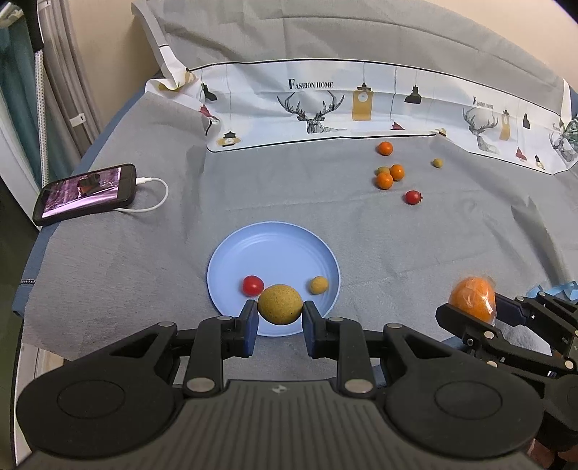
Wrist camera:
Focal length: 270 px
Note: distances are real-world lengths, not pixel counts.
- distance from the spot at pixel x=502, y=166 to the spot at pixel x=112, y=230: 106 cm
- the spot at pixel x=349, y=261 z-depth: 45 cm
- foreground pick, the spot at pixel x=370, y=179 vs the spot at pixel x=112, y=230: The spot at pixel x=112, y=230
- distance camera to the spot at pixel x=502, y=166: 66 cm
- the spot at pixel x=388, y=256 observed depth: 46 cm
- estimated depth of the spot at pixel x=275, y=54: 57 cm
